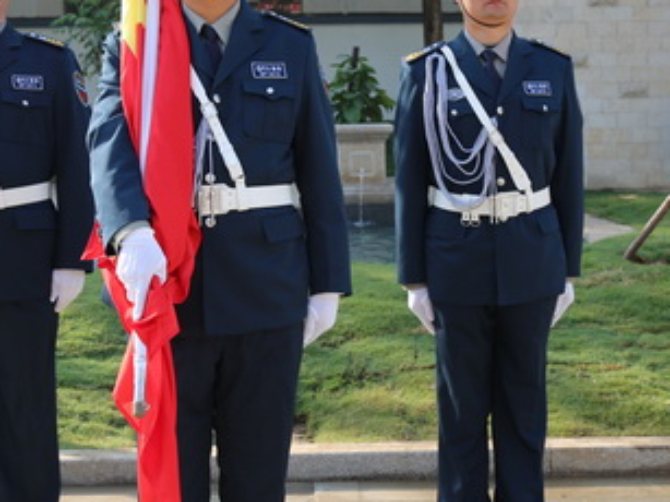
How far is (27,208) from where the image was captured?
4.17 m

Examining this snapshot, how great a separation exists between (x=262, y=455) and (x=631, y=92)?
37.3 feet

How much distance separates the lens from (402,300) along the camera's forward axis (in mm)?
7395

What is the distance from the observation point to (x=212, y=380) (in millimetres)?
3388

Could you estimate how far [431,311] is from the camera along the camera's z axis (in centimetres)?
431

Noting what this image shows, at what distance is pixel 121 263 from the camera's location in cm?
310

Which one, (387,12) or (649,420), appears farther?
(387,12)

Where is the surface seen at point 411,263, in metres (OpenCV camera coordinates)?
(0.25, 0.04, 4.29)

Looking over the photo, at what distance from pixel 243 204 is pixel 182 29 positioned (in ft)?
1.54

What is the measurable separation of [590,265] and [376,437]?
9.79ft

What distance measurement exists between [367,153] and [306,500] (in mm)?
9675

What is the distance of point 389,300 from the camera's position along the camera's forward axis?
7414 millimetres

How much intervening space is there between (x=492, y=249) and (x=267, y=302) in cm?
107

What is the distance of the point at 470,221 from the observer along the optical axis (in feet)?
13.8

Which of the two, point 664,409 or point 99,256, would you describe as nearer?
point 99,256

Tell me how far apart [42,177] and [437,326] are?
4.50 ft

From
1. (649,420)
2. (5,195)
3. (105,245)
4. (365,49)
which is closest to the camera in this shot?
(105,245)

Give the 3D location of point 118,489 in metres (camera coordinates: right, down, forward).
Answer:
(-0.85, 0.94, 5.20)

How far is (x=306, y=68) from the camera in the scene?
11.4 feet

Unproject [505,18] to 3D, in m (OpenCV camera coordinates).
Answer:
(0.55, -0.75, 4.20)

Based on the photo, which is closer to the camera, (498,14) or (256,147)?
(256,147)

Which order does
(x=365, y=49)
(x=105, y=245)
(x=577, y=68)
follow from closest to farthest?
(x=105, y=245) < (x=577, y=68) < (x=365, y=49)

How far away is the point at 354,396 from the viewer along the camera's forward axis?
19.5 feet
